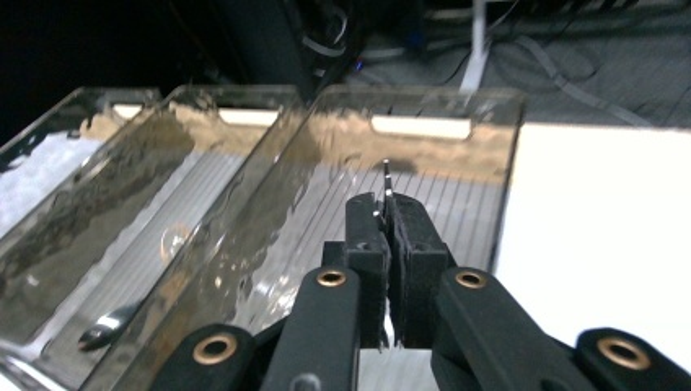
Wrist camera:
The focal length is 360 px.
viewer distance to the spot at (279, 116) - 28.6 cm
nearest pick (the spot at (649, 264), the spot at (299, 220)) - The spot at (649, 264)
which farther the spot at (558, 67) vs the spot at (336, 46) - The spot at (336, 46)
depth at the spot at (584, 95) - 118.4 cm
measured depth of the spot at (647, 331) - 19.5 cm
